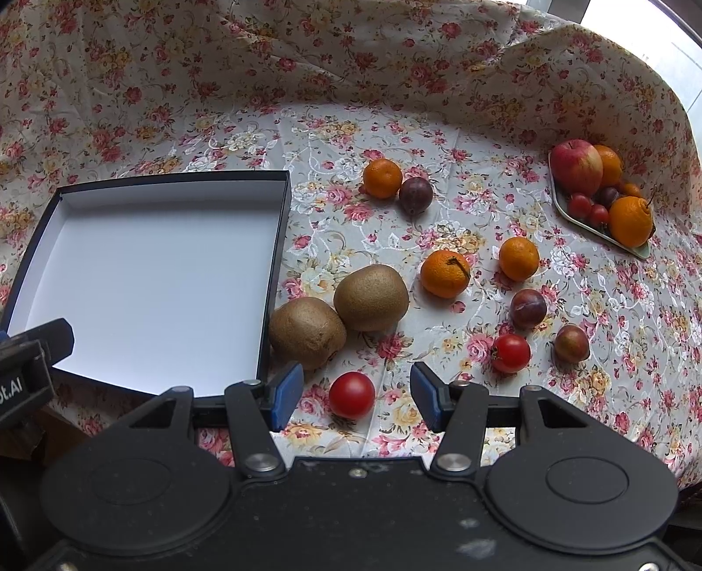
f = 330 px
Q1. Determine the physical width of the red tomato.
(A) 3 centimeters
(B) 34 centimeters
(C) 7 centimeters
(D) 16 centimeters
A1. A

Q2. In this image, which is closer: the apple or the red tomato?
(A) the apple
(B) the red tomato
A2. B

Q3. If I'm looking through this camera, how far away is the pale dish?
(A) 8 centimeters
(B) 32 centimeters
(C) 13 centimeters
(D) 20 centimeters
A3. B

